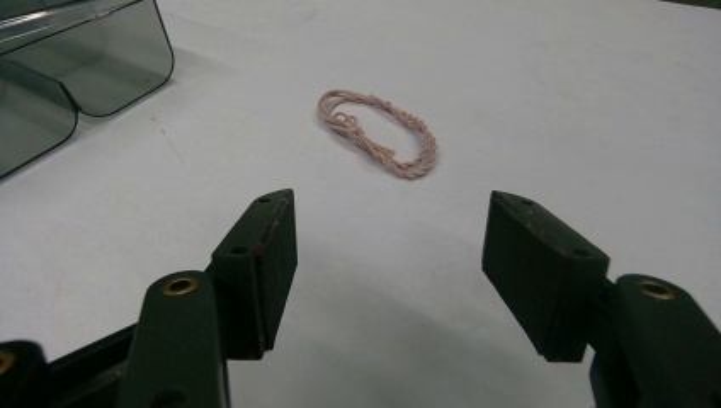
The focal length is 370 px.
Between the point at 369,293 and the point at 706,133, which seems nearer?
the point at 369,293

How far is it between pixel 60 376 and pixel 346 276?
0.085 metres

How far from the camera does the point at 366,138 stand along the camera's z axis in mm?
178

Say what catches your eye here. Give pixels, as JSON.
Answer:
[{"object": "box", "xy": [77, 58]}, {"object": "pink rubber band", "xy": [380, 133]}]

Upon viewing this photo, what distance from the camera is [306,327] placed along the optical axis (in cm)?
11.8

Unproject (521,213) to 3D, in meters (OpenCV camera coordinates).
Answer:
(0.037, 0.002, 0.085)

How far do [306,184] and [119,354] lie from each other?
106mm

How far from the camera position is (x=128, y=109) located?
0.194 metres

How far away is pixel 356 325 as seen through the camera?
0.390ft

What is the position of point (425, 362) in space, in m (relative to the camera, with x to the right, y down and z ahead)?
(0.020, 0.048, 0.112)

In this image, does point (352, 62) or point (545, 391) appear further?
point (352, 62)

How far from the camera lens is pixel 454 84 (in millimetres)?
219

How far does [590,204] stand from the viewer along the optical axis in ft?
0.515

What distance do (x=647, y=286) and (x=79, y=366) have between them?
9.6cm

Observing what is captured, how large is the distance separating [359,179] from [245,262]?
10.0 centimetres

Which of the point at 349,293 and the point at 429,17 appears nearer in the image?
the point at 349,293

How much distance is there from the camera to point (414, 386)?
107 millimetres

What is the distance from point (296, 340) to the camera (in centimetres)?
11.5
